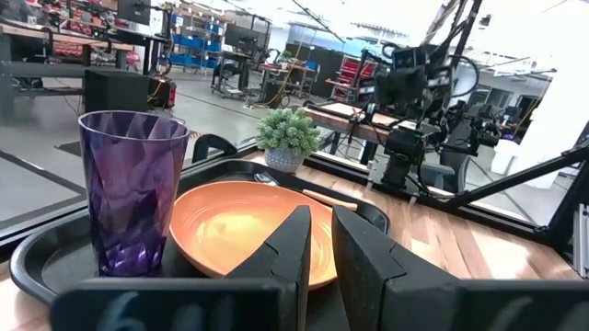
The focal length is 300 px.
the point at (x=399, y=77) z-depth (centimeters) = 51.8
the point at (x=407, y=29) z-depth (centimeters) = 437.0
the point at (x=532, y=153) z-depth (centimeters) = 383.4
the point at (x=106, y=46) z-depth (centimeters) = 310.8
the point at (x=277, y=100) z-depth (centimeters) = 521.1
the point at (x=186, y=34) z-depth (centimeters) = 504.7
